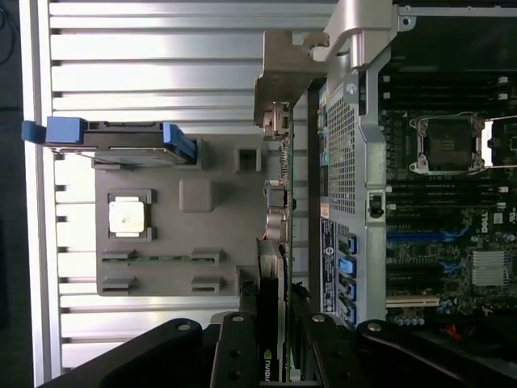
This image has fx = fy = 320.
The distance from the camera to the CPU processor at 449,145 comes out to 40 cm.
